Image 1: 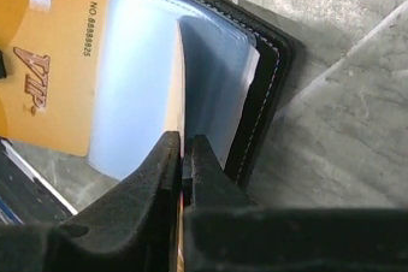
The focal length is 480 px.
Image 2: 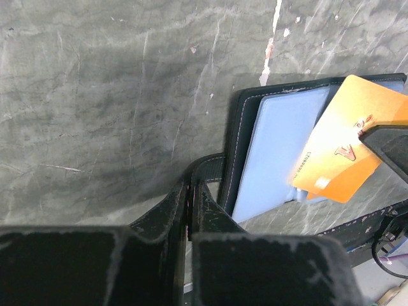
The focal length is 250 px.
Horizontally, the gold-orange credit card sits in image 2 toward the right.
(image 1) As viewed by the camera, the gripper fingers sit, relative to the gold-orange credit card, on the right.
